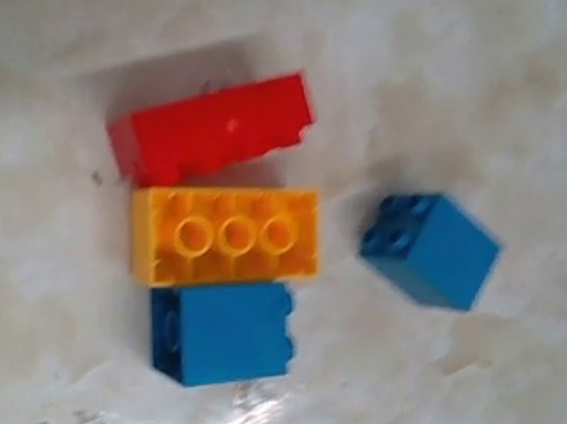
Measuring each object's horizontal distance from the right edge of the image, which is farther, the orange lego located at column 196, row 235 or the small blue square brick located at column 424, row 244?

The orange lego

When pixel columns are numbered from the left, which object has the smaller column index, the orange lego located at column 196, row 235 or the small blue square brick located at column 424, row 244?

The orange lego

